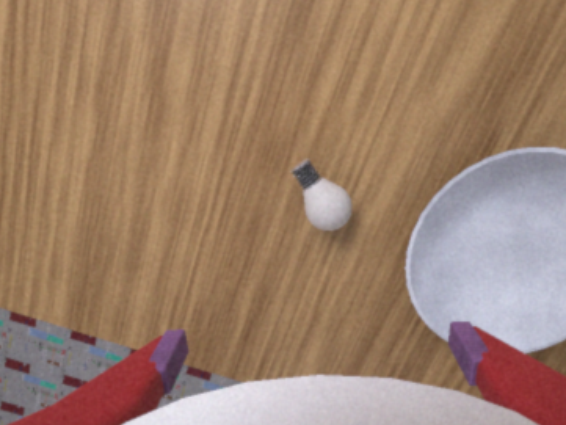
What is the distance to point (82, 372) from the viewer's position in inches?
50.20

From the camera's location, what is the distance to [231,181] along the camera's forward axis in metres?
0.33

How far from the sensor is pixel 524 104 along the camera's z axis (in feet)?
0.96

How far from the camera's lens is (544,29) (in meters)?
0.28

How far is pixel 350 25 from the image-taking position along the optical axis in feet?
0.96

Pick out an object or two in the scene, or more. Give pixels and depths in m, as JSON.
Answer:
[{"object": "bulb", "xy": [322, 198], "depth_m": 0.294}, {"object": "bowl", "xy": [522, 247], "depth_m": 0.316}]

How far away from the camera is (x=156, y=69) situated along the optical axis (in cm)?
31.2

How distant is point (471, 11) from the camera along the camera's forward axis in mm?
283

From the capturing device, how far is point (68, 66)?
0.32 meters
